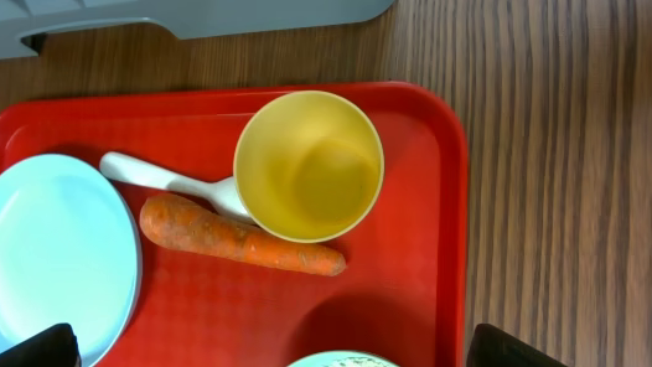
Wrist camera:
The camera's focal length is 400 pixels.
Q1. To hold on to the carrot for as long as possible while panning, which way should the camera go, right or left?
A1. left

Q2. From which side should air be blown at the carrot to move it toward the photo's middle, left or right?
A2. left

